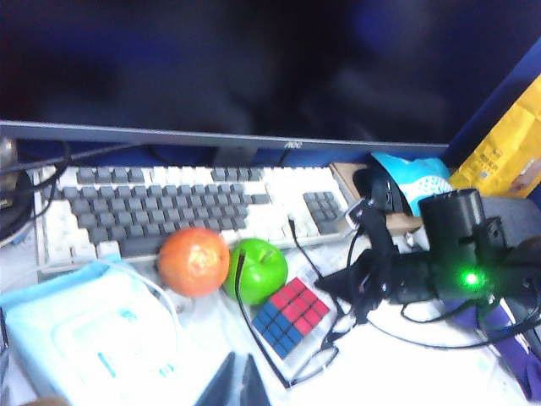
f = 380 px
Q: What's the z-distance of the spot at pixel (434, 348) from the camera, in millimetres?
A: 534 mm
Q: What's the z-distance of the spot at pixel (406, 126) from the camera, in millimetres?
A: 519 mm
Q: What's the z-distance of the spot at pixel (163, 61) from the camera, in millimetres?
A: 310 mm
Q: What's the z-distance of the spot at pixel (22, 15) from the camera, in millimetres?
A: 248 mm
